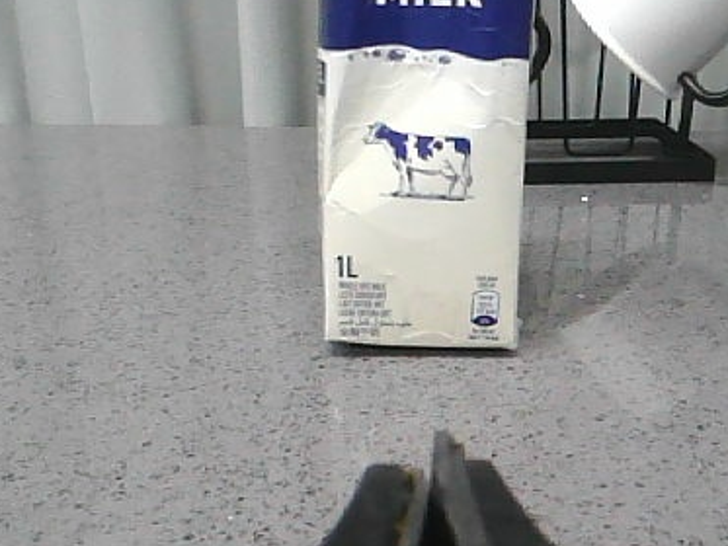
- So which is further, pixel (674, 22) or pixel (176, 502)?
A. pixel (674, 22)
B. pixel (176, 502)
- A.
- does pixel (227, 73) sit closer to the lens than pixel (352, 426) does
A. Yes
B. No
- B.
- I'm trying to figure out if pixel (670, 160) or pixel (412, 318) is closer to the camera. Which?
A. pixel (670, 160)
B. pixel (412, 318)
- B.
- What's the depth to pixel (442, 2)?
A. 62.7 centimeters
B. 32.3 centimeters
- B.
